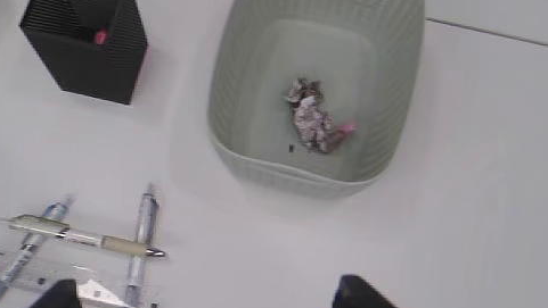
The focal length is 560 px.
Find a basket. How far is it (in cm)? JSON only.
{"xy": [320, 61], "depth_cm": 54.9}
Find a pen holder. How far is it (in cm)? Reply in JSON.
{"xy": [88, 27], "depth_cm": 55.2}
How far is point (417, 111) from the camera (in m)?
0.530
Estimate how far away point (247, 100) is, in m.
0.539
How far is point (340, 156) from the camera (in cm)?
51.6
